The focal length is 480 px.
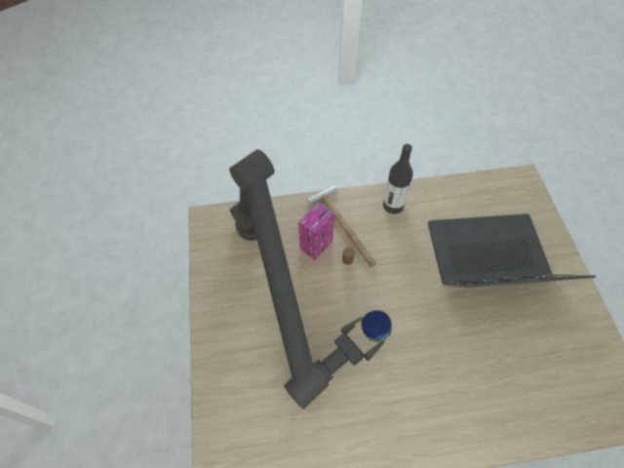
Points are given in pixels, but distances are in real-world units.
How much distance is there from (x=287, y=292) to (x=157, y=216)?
1539mm

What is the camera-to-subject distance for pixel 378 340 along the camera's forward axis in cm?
131.3

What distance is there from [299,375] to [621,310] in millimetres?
1819

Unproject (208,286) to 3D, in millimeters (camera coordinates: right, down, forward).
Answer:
(-330, 166, 1512)

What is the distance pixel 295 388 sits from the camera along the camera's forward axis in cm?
124.4

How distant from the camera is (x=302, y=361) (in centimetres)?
125.9

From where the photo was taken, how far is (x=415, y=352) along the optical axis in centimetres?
139.6

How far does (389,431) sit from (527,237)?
0.788m

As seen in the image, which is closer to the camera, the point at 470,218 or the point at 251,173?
the point at 251,173

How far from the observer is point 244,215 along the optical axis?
1.488 metres

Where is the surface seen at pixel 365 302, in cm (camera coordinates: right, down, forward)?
(16.5, 21.4, 147.9)

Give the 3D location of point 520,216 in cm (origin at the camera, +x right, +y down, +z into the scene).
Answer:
(71.1, -5.8, 162.5)

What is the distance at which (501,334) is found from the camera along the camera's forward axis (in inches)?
55.96

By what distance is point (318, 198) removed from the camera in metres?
1.660

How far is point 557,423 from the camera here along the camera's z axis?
129.1 centimetres

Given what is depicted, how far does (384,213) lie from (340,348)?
1.802ft

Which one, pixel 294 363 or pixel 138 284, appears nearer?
pixel 294 363

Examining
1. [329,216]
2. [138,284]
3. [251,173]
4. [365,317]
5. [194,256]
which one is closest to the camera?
[251,173]

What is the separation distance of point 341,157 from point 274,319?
153.1 cm

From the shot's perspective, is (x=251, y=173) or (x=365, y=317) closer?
(x=251, y=173)

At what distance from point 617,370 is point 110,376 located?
1948 mm

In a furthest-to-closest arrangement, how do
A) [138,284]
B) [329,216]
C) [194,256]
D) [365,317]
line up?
[138,284] → [194,256] → [329,216] → [365,317]

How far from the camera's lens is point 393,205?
160.5cm
